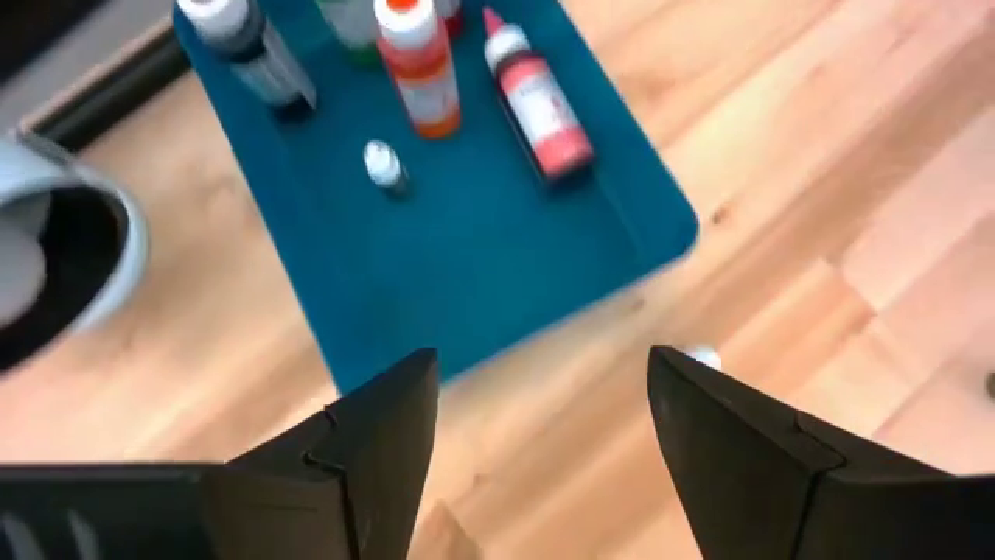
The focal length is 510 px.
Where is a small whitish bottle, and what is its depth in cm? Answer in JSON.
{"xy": [233, 25], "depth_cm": 24.4}
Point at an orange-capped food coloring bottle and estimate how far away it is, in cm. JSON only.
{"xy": [412, 44], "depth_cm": 23.5}
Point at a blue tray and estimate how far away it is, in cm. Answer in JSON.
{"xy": [446, 271], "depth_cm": 30.5}
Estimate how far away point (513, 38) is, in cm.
29.8
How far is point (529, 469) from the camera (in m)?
0.28
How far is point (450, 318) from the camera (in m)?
0.30
